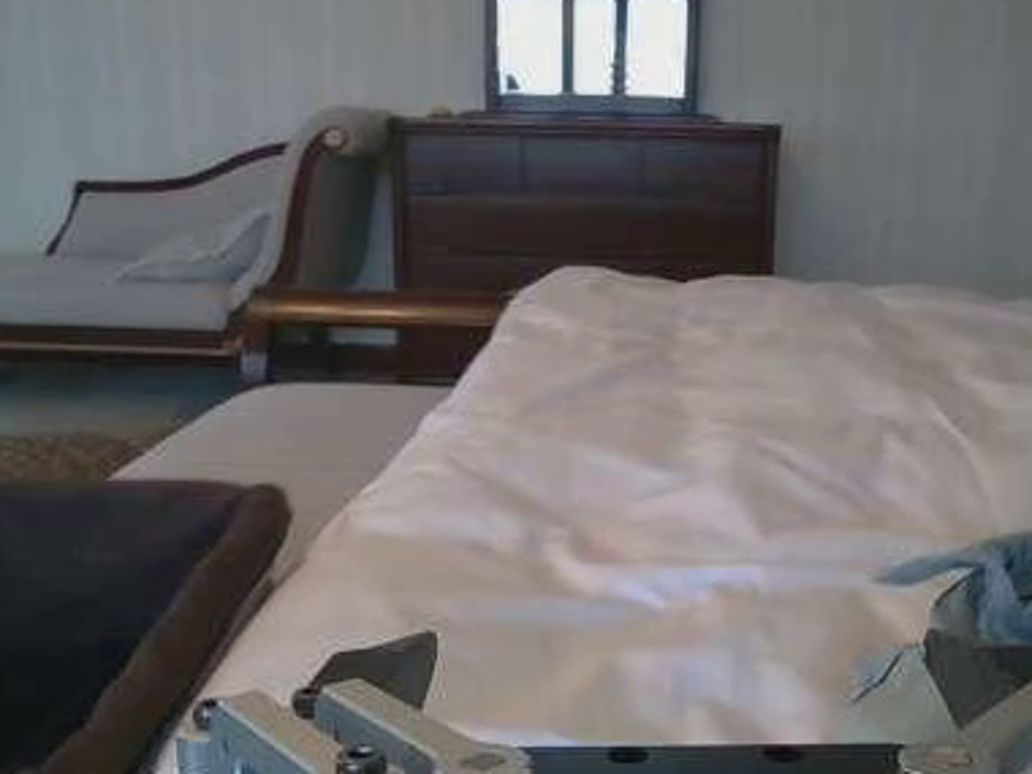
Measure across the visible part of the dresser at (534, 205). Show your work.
Physical size ~ 113.7 cm
Edges: (395, 205), (775, 205)
Size in the image = 775 - 395 = 380 px
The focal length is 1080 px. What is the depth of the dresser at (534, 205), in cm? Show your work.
Distance from the camera = focal length * physical size / size in the image = 1080 * 113.7 / 380 = 323.1 cm
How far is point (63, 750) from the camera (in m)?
0.371
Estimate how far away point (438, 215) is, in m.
3.223
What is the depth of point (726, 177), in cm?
318.2
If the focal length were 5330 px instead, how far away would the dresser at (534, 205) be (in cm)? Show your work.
Distance from the camera = focal length * physical size / size in the image = 5330 * 113.7 / 380 = 1594.8 cm
